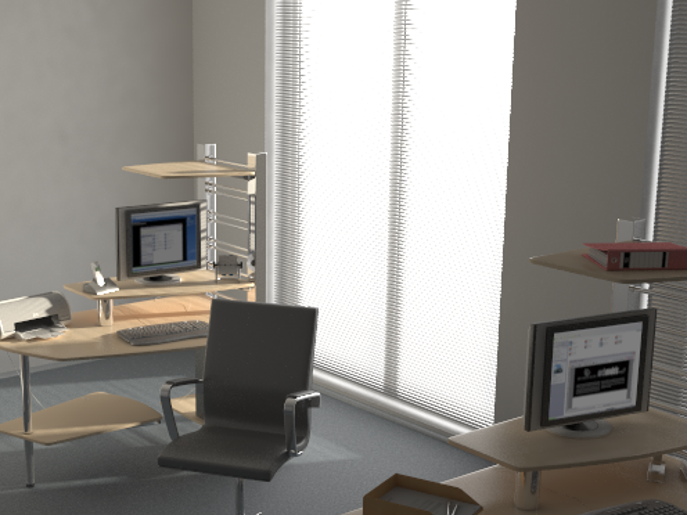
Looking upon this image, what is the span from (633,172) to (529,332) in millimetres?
1712

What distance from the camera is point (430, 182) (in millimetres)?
6644

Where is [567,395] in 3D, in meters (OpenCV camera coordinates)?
(0.76, 0.47, 4.20)

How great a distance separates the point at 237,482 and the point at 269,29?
330 centimetres

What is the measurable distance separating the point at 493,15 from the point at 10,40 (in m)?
2.91

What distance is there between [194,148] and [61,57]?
115 cm

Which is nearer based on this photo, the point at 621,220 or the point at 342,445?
the point at 621,220

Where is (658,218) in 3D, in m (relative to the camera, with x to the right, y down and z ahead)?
(1.40, -0.17, 5.57)

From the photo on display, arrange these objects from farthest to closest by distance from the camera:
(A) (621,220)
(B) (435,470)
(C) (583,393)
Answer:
(B) (435,470) > (A) (621,220) > (C) (583,393)

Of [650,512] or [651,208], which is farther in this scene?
[651,208]

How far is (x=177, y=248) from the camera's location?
636 cm

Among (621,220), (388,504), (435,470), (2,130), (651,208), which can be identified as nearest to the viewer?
(388,504)

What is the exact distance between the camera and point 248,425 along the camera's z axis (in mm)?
5359

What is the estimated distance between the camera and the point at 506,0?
20.5ft

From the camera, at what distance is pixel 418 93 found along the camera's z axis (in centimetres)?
663

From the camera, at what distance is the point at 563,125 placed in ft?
19.1

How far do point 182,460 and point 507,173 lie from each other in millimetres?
2266

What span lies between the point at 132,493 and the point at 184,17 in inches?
137

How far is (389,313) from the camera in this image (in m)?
7.04

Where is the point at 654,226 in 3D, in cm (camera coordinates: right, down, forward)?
(139, -14, 559)

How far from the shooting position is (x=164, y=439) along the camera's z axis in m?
6.61

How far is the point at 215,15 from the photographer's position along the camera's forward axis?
7.88 meters

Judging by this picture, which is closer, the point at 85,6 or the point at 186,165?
the point at 186,165
